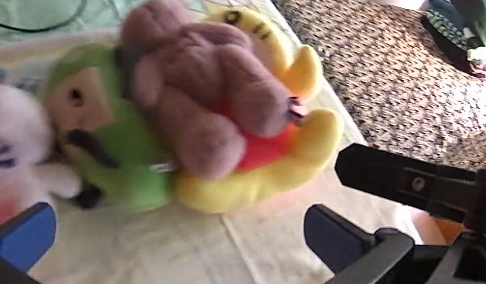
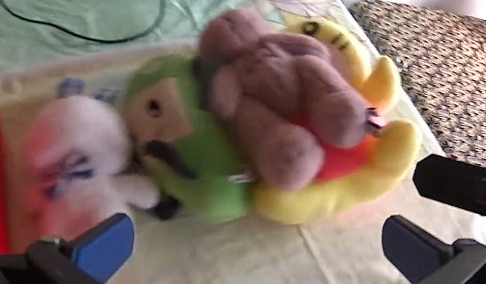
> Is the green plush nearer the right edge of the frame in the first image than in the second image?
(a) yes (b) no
b
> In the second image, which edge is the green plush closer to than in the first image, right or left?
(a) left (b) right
b
